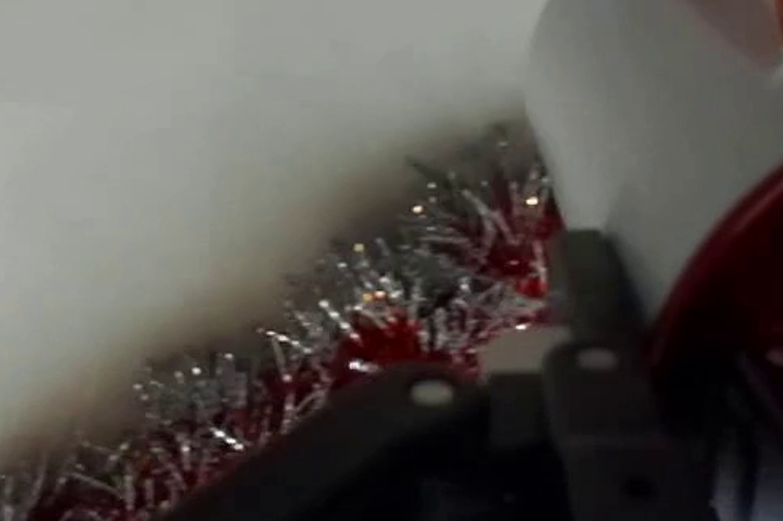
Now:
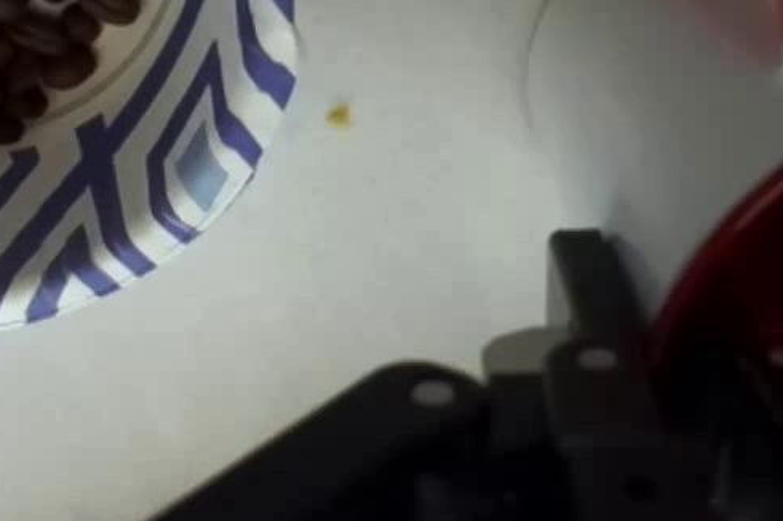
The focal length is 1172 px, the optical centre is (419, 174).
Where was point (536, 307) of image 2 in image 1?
[174, 253]
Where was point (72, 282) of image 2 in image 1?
out of view
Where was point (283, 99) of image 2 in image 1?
out of view
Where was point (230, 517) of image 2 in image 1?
on the gripper
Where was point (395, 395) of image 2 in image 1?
on the gripper
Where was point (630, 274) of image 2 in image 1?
on the gripper
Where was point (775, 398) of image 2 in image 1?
on the gripper
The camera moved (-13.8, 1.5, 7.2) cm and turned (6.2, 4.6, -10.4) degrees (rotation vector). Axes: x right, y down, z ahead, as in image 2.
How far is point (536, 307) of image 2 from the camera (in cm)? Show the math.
In image 1: (174, 253)
Lens distortion: small
With the camera's turn undone = (174, 253) rotated by (-6.2, -4.6, 10.4) degrees = (49, 328)
Disparity in x = 49 − 536 = -487 px
Pixels from centre = 49 − 419 = -370 px
Depth = (focal length × move right − pixels from centre × move ahead) / disparity = (1172 × (-13.8) − (-370) × 7.2) / (-487) = (-16173.6 − (-2664)) / (-487) = -13509.6 / (-487) = 27.7 cm
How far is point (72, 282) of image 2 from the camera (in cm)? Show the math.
In image 1: out of view, so can't triangulate
Depth by eye ≈ 21.7 cm
